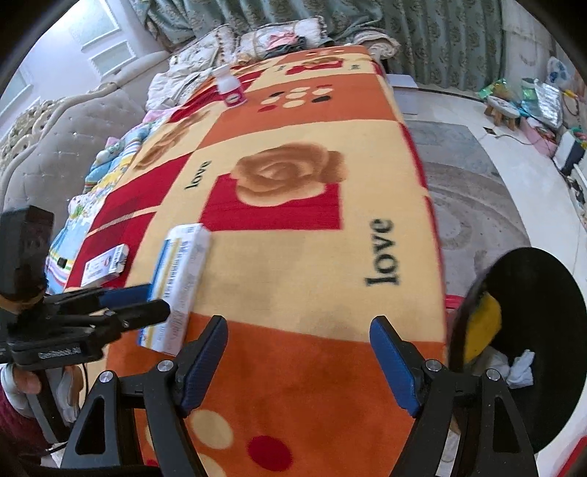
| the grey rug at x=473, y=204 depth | 65.8 cm |
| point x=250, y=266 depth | 18.4 cm |
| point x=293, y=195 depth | 21.1 cm |
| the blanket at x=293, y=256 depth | 17.8 cm |
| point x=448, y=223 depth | 65.9 cm |
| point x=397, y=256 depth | 15.5 cm |
